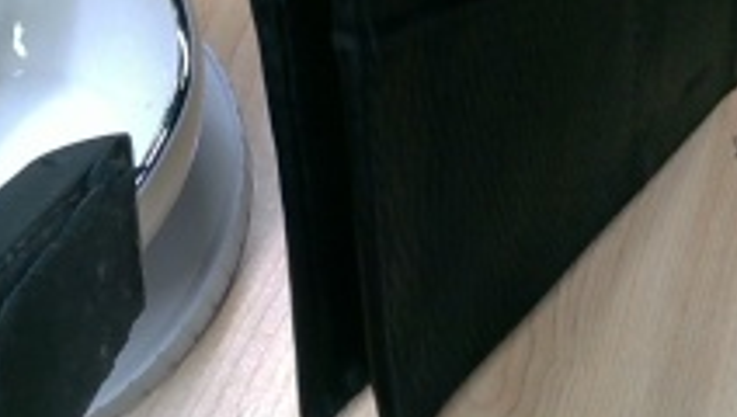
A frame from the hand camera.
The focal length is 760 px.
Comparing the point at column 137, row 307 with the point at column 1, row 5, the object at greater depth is the point at column 1, row 5.
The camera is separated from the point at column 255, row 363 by 8.7 in.
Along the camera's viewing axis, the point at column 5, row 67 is 9.2 in out.
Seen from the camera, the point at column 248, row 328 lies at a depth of 8.9 in.
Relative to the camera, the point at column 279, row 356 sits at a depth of 8.7 in.
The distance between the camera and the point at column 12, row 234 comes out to 2.9 in.
